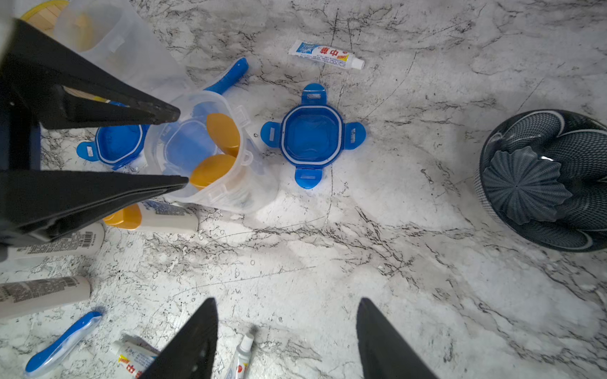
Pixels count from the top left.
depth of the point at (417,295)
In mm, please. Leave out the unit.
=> 265
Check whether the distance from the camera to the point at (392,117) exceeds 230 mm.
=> Yes
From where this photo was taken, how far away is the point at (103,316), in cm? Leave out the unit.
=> 29.7
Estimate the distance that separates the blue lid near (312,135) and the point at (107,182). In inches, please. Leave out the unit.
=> 9.2
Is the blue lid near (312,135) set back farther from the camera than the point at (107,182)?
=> Yes
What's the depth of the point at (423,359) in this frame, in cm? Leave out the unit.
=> 25.3
